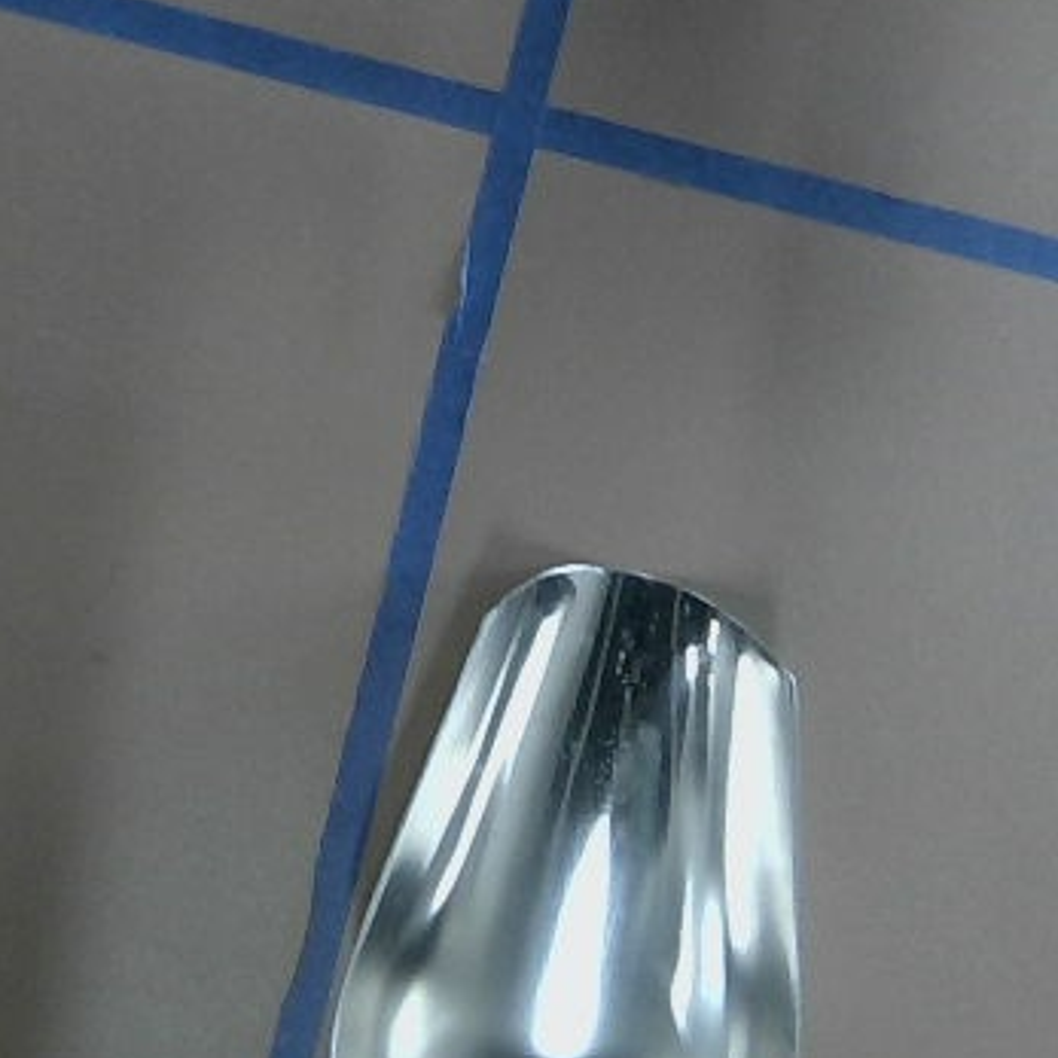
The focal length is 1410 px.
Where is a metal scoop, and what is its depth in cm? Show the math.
Location: (568, 1022)
Edge pixels: (379, 882), (794, 882)
Size in the image = 794 − 379 = 415 px
Real size ≈ 9.6 cm
Depth = focal length × real size ÷ size in the image = 1410 × 9.6 ÷ 415 = 32.6 cm
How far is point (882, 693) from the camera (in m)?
0.34
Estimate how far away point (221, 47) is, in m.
0.31
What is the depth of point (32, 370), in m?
0.31
